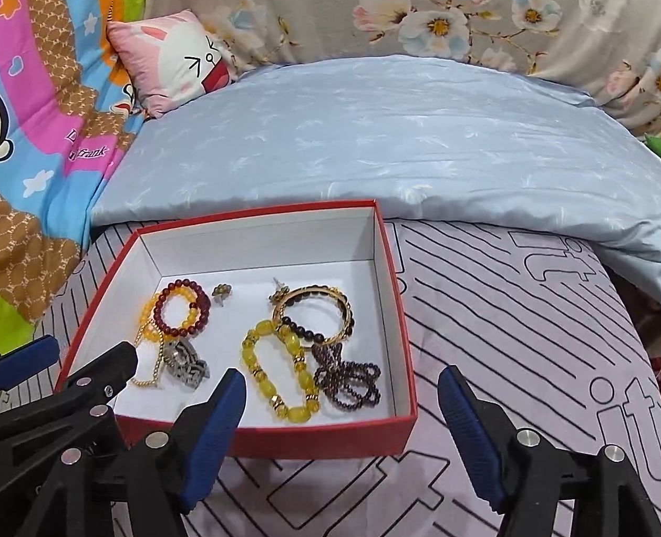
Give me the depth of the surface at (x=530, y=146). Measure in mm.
428
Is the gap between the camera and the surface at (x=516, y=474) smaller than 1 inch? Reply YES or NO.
NO
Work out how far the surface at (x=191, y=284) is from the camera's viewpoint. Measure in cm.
28.8
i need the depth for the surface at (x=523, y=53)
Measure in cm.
73.1
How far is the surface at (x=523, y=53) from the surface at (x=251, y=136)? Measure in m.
0.907
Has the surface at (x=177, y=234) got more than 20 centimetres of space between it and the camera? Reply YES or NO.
YES
